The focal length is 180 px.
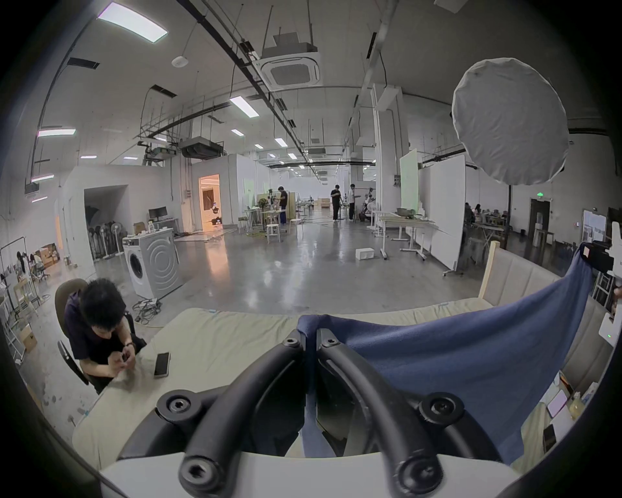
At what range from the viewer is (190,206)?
6.15 metres

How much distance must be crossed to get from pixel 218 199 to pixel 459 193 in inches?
290.47

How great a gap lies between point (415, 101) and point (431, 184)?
4646 mm

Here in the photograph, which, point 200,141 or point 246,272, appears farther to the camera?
point 200,141

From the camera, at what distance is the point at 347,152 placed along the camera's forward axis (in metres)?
6.66

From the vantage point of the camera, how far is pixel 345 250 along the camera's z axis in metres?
3.79

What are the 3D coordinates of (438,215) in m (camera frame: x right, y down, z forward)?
(2.257, -0.605, 2.747)

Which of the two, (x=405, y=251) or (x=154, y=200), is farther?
(x=154, y=200)

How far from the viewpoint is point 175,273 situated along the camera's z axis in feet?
6.86

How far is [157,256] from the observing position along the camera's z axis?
5.877 ft

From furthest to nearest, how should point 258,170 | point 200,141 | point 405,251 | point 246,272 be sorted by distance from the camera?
point 258,170 > point 200,141 > point 405,251 > point 246,272

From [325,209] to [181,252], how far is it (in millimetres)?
4980

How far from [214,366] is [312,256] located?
2955 millimetres

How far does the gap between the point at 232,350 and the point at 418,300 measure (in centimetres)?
190.4

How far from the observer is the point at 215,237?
5.43 metres

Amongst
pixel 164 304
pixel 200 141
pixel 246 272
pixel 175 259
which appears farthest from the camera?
pixel 200 141

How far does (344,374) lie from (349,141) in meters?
7.97

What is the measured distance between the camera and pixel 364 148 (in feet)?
20.63

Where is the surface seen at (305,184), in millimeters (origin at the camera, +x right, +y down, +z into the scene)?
(-244, -2533, 6853)

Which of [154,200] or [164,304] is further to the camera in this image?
[154,200]

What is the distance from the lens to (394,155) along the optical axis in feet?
16.09

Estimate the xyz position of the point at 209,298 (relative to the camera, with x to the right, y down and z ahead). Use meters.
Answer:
(-1.269, 0.600, 2.023)

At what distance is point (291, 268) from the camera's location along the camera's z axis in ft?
9.75
